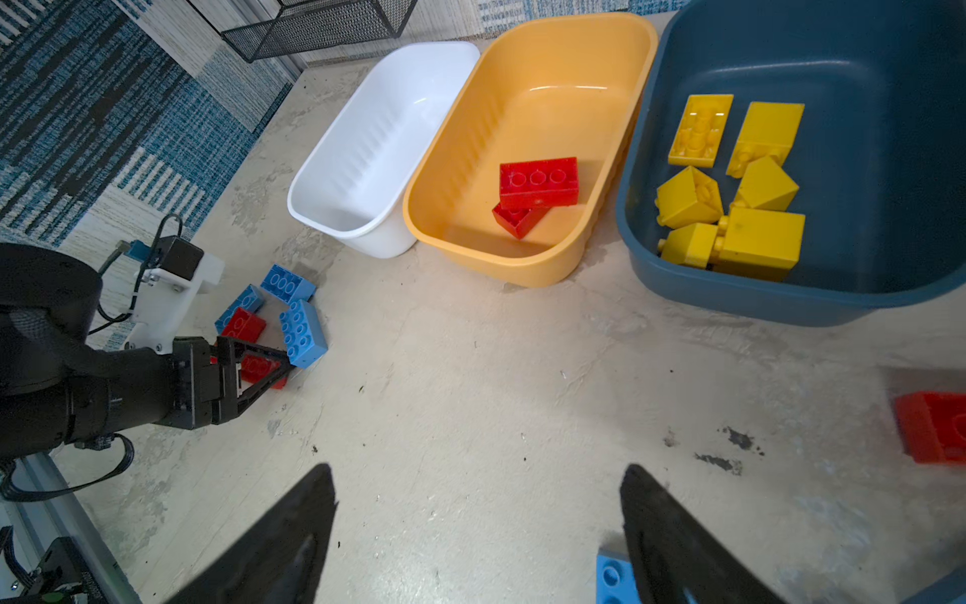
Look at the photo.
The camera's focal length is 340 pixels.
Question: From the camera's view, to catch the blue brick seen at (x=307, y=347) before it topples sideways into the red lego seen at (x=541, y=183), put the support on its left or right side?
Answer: Right.

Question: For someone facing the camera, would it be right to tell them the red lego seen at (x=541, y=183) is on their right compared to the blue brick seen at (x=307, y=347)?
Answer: No.

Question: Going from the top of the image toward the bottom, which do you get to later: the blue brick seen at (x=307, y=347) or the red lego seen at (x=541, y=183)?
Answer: The blue brick.

